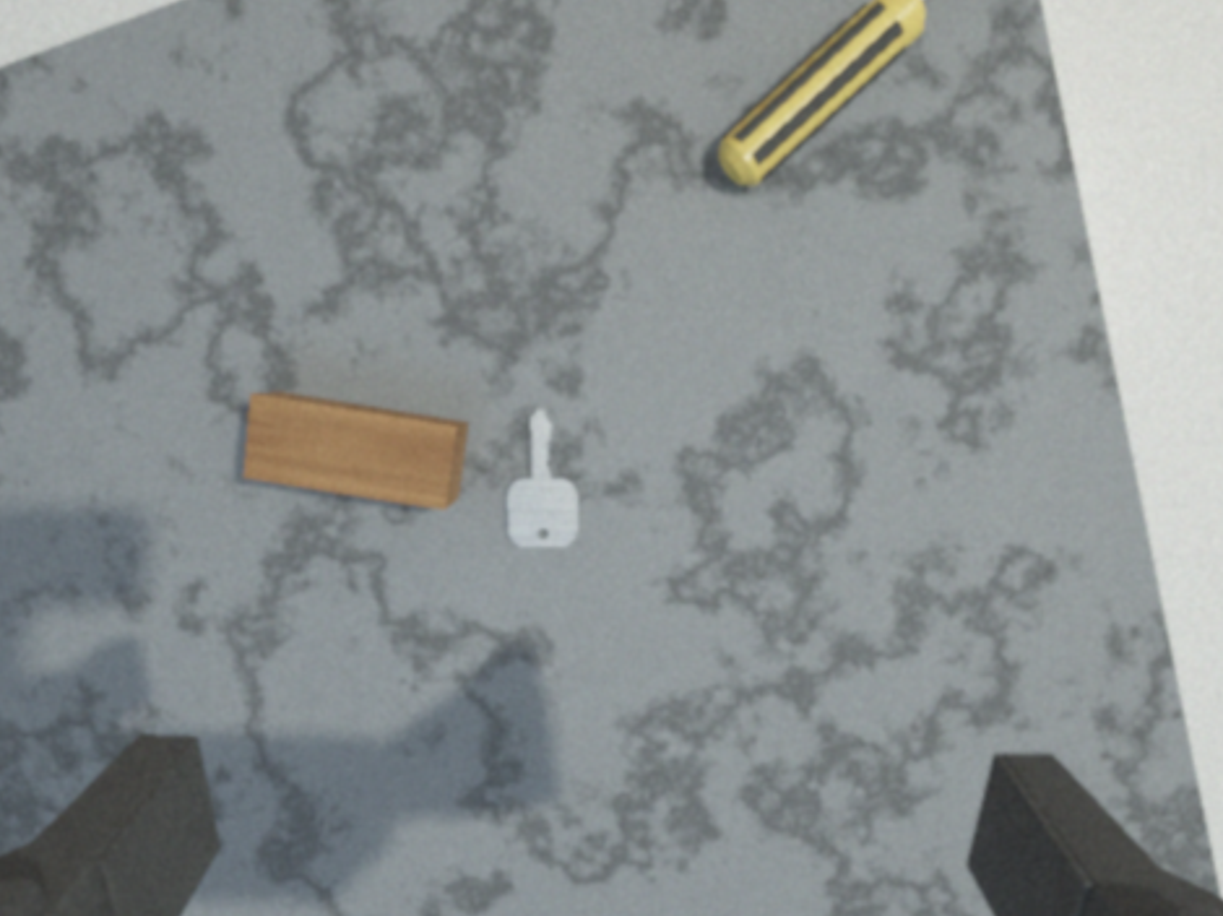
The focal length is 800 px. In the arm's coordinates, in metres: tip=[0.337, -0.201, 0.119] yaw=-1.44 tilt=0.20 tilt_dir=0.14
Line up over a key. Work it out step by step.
Key: at (542, 498)
Going straight down, the gripper lands at: (597, 543)
Gap right in the picture ≈ -0.018 m
Gap up in the picture ≈ 0.015 m
Picture right, in the arm's axes = (cos(yaw), sin(yaw)) = (cos(-1.44), sin(-1.44)) = (0.130, -0.991)
Picture up, in the arm's axes = (-sin(yaw), cos(yaw)) = (0.991, 0.130)
Move = gap right × picture right + gap up × picture up = -0.018 × (0.130, -0.991) + 0.015 × (0.991, 0.130) = (0.013, 0.020) m
New position = tip + move = (0.337, -0.201) + (0.013, 0.020) = (0.350, -0.181) m
Distance to move = √(0.013² + 0.020²) = 0.024 m
Lined up before the move (within 0.02 m)? 0.024 ≥ 0.02, so no
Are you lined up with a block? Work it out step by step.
Block: at (355, 448)
Going straight down, the gripper lands at: (597, 543)
Gap right in the picture ≈ -0.075 m
Gap up in the picture ≈ 0.033 m
Picture right, in the arm's axes = (cos(yaw), sin(yaw)) = (cos(-1.44), sin(-1.44)) = (0.130, -0.991)
Picture up, in the arm's axes = (-sin(yaw), cos(yaw)) = (0.991, 0.130)
Move = gap right × picture right + gap up × picture up = -0.075 × (0.130, -0.991) + 0.033 × (0.991, 0.130) = (0.023, 0.079) m
New position = tip + move = (0.337, -0.201) + (0.023, 0.079) = (0.360, -0.122) m
Distance to move = √(0.023² + 0.079²) = 0.082 m
Lined up (within 0.02 m)? 0.082 ≥ 0.02, so no
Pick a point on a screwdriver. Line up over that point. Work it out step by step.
Screwdriver: at (849, 61)
Going straight down, the gripper lands at: (597, 543)
Gap right in the picture ≈ 0.070 m
Gap up in the picture ≈ 0.147 m
Picture right, in the arm's axes = (cos(yaw), sin(yaw)) = (cos(-1.44), sin(-1.44)) = (0.130, -0.991)
Picture up, in the arm's axes = (-sin(yaw), cos(yaw)) = (0.991, 0.130)
Move = gap right × picture right + gap up × picture up = 0.070 × (0.130, -0.991) + 0.147 × (0.991, 0.130) = (0.155, -0.050) m
New position = tip + move = (0.337, -0.201) + (0.155, -0.050) = (0.492, -0.251) m
Distance to move = √(0.155² + (-0.050)²) = 0.163 m
Lined up before the move (within 0.02 m)? 0.163 ≥ 0.02, so no
